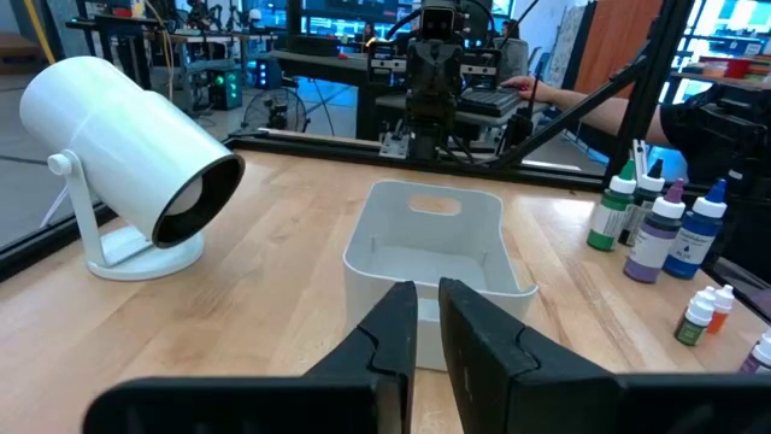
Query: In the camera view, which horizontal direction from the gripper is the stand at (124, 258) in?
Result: left
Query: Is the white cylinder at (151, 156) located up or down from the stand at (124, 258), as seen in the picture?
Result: up
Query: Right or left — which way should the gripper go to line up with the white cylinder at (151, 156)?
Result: left
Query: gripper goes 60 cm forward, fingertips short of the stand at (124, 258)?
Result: no
